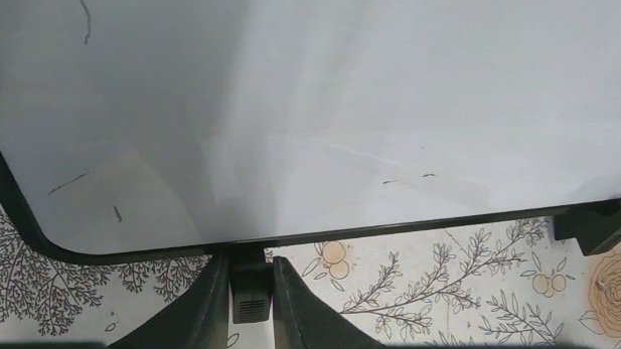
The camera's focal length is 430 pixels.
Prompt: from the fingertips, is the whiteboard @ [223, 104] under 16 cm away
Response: yes

